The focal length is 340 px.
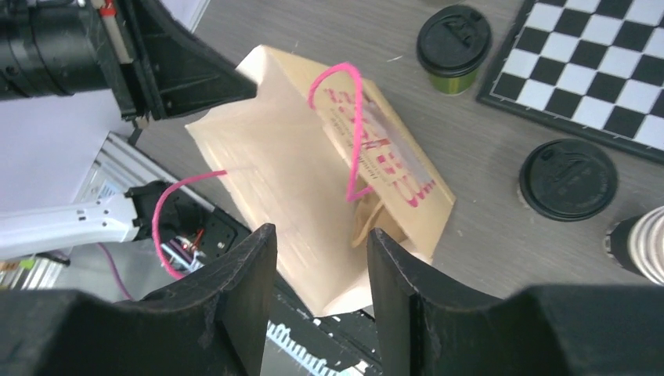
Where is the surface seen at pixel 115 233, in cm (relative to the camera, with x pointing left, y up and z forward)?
(30.6, -6.0, 48.5)

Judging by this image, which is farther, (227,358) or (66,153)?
(66,153)

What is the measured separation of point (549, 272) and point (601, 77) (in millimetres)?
266

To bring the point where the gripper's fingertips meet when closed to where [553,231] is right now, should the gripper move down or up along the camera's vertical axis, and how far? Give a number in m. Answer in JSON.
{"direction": "down", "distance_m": 0.035}

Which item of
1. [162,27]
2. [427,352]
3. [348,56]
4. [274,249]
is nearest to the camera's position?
[427,352]

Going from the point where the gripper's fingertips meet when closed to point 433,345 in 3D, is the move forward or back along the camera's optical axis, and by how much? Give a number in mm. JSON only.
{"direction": "back", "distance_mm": 91}

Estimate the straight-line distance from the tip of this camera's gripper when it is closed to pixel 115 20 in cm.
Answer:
18.6

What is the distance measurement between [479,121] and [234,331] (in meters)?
0.507

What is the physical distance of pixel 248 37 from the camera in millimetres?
660

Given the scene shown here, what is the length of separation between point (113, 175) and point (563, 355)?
0.859m

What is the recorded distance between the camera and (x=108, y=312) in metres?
0.040

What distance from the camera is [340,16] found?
0.598 meters

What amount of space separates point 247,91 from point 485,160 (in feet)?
1.188

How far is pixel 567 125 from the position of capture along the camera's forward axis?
444 mm

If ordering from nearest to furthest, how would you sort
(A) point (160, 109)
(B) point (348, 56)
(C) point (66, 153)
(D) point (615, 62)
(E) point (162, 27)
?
1. (E) point (162, 27)
2. (A) point (160, 109)
3. (D) point (615, 62)
4. (B) point (348, 56)
5. (C) point (66, 153)

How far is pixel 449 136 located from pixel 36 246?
585 millimetres

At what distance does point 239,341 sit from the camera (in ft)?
0.279

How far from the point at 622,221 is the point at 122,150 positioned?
0.875 metres

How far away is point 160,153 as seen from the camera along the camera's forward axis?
0.702m

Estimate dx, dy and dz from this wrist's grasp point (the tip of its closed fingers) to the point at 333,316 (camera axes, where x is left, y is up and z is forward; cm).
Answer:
(-1.2, -18.1, 39.0)

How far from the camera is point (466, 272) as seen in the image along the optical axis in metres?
0.484

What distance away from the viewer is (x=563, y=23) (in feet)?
1.508

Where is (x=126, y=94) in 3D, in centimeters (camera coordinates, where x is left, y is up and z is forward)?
(13.9, 6.8, 23.3)

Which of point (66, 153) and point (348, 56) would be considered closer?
point (348, 56)

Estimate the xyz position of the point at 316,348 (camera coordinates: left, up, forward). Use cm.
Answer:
(1.8, -25.0, 54.0)

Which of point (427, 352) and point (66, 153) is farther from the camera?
point (66, 153)

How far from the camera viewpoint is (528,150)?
47.5cm
